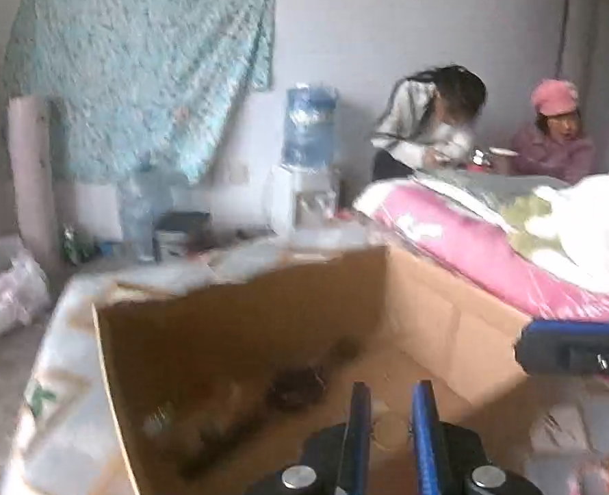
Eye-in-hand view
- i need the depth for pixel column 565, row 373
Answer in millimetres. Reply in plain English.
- In camera coordinates, pixel column 565, row 373 has a depth of 138 mm.
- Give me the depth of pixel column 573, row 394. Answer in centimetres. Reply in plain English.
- Along the camera's viewing axis, pixel column 573, row 394 is 34.2 cm out.
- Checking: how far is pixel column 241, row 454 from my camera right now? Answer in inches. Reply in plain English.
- The estimated depth of pixel column 241, row 454 from the camera is 12.1 in.
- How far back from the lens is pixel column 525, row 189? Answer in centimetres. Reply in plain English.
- Along the camera's viewing axis, pixel column 525, row 189 is 85.9 cm out.
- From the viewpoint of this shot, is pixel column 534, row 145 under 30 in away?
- nope
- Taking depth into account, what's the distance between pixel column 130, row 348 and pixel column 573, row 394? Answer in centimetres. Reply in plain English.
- Measured point to point, pixel column 130, row 348 and pixel column 573, row 394 are 42.1 cm apart.
